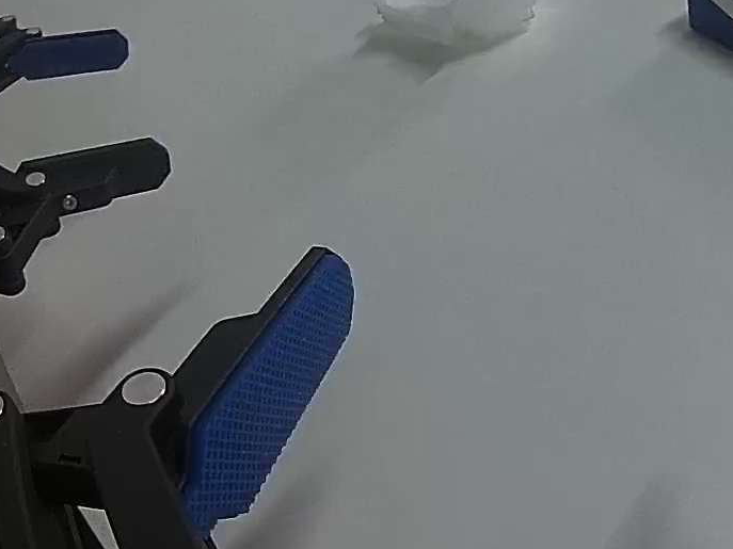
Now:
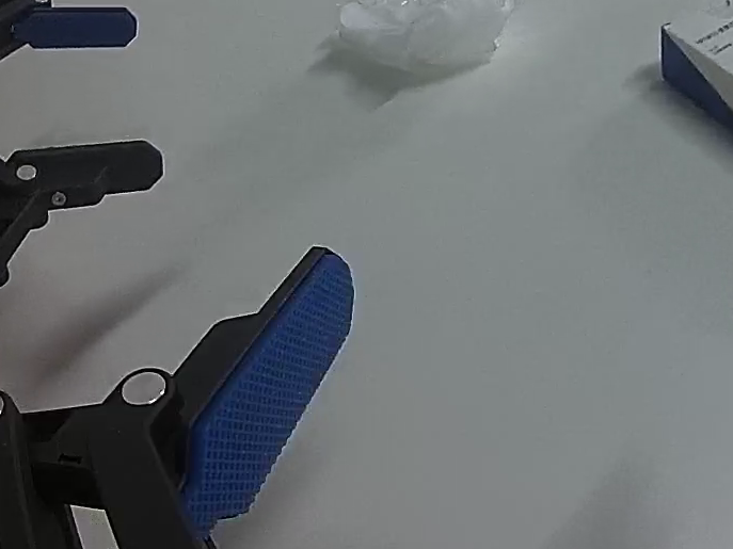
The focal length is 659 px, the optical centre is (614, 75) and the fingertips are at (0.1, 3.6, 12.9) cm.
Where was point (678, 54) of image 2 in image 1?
[704, 0]
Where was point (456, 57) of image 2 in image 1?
[497, 26]
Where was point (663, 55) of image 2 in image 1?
[690, 5]
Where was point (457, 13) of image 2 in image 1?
out of view
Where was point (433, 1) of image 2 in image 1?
out of view
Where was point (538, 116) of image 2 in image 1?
[579, 72]
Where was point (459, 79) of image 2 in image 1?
[498, 49]
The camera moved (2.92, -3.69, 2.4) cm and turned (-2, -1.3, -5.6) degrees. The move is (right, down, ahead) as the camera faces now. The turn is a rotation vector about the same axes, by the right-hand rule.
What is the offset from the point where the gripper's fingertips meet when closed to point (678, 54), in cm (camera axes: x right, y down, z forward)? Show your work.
Same point in image 1: (704, 0)
Lens distortion: small
Without the rotation = (704, 0) rotated by (2, 1.3, 5.6) degrees = (728, -14)
Shift in y = -14 − 54 = -68 px
Pixels from centre = -14 − 75 = -89 px
Depth = (focal length × move down − pixels from centre × move ahead) / shift = (659 × (-3.69) − (-89) × 2.4) / (-68) = (-2431.71 − (-213.6)) / (-68) = -2218.11 / (-68) = 32.6 cm
Right of the camera = (x − centre x) × depth / focal length = (678 − 614) × 32.6 / 659 = 3.2 cm
Down from the camera = (y − centre y) × depth / focal length = (54 − 75) × 32.6 / 659 = -1.0 cm
Offset = (right, down, depth) − fingertips = (3.2, -1.0, 32.6) − (0.1, 3.6, 12.9) = (3.1, -4.6, 19.7) cm
Between the fingers? no
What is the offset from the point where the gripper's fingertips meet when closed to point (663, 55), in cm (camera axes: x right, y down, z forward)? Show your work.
Same point in image 1: (690, 5)
Lens distortion: small
Without the rotation = (690, 5) rotated by (2, 1.3, 5.6) degrees = (713, -10)
Shift in y = -10 − 55 = -65 px
Pixels from centre = -10 − 75 = -85 px
Depth = (focal length × move down − pixels from centre × move ahead) / shift = (659 × (-3.69) − (-85) × 2.4) / (-65) = (-2431.71 − (-204)) / (-65) = -2227.71 / (-65) = 34.3 cm
Right of the camera = (x − centre x) × depth / focal length = (663 − 614) × 34.3 / 659 = 2.6 cm
Down from the camera = (y − centre y) × depth / focal length = (55 − 75) × 34.3 / 659 = -1.0 cm
Offset = (right, down, depth) − fingertips = (2.6, -1.0, 34.3) − (0.1, 3.6, 12.9) = (2.5, -4.6, 21.4) cm
Between the fingers? no
